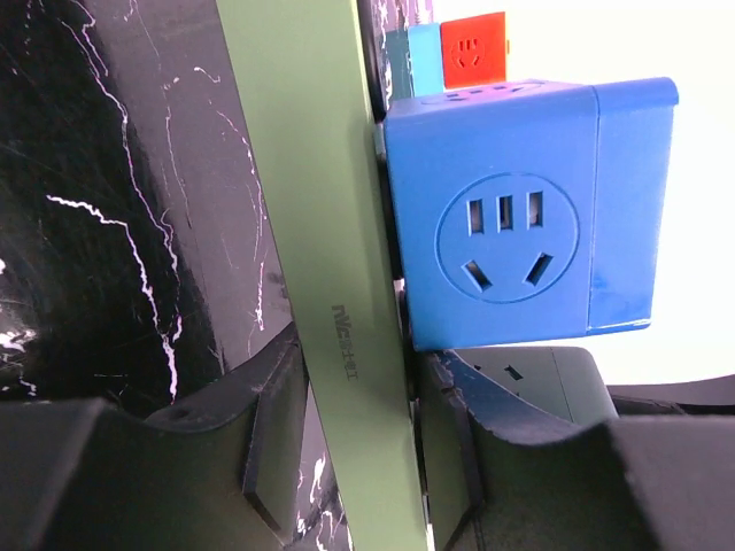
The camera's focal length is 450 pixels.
In a straight line, how far is the green socket strip from the fingertips? Answer in a sentence.
Distance from the claw tips to the green socket strip is estimated at 0.089 m.
Tell me how far the end effector's fingertips are from the blue socket block at pixel (x=530, y=184). Answer in a sentence.
From the fingertips, the distance to the blue socket block at pixel (x=530, y=184) comes to 0.075 m.
